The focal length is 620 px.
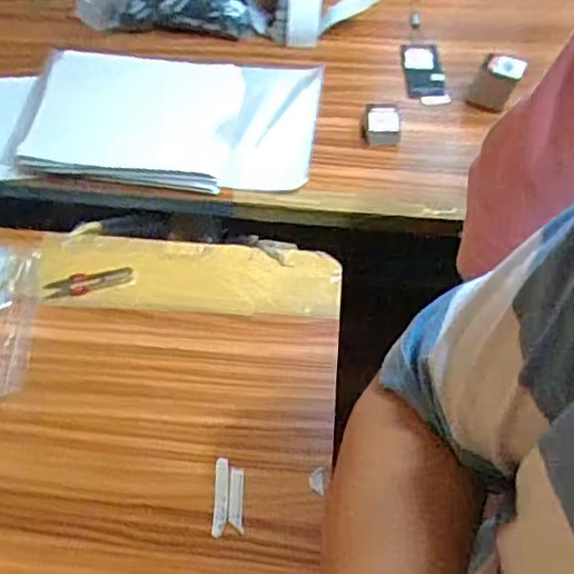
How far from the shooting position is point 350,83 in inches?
36.80

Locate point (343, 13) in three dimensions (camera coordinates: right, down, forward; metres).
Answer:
(0.076, -0.395, 1.001)

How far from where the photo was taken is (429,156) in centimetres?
86.9

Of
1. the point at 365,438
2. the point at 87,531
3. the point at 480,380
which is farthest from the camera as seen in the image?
the point at 87,531

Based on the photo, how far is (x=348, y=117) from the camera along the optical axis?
2.964ft

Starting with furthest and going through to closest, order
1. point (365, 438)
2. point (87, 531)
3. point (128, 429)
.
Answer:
point (128, 429)
point (87, 531)
point (365, 438)

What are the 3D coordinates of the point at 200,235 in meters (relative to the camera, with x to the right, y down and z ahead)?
(-0.119, -0.067, 0.853)

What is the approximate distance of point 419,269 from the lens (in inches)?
33.32

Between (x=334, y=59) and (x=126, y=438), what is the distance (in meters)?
0.638

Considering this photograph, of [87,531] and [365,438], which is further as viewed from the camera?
[87,531]

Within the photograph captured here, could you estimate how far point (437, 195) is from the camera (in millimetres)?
819

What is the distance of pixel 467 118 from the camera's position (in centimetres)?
90.6

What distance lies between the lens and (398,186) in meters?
0.824

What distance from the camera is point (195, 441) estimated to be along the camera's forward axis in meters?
0.607

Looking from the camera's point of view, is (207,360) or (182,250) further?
(182,250)

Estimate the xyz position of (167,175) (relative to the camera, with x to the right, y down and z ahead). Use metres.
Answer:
(-0.150, -0.135, 0.781)

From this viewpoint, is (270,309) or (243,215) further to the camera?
(243,215)

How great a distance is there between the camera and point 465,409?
313mm

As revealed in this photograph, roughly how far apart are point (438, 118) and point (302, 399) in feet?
1.528

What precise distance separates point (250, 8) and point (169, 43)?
0.127m

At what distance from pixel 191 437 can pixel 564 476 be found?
42.3 cm

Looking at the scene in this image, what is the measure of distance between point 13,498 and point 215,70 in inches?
24.29

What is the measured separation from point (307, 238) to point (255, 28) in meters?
0.349
